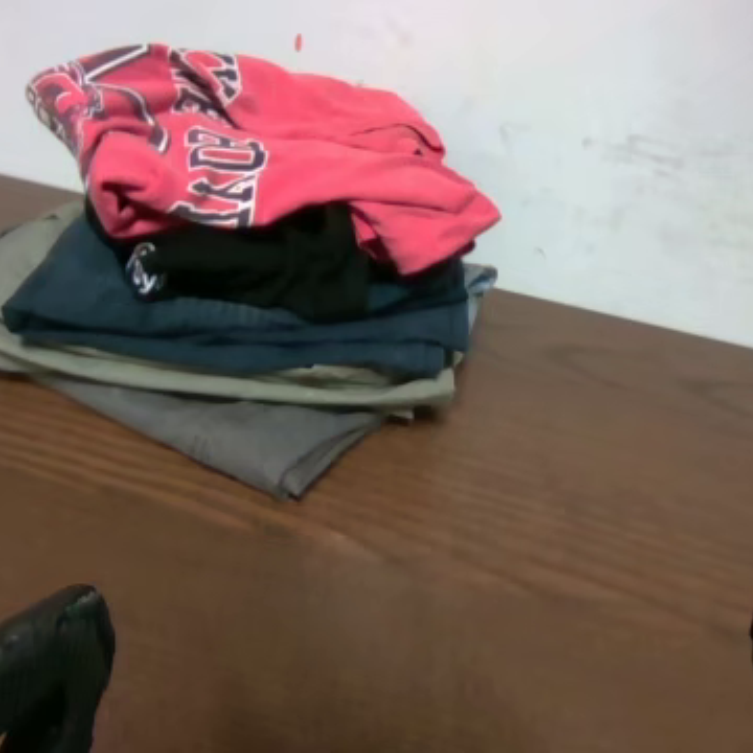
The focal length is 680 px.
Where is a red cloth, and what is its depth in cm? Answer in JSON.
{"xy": [214, 139], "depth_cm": 36.3}
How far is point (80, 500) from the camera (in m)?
0.312
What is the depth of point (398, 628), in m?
0.288
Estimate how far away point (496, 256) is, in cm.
59.6
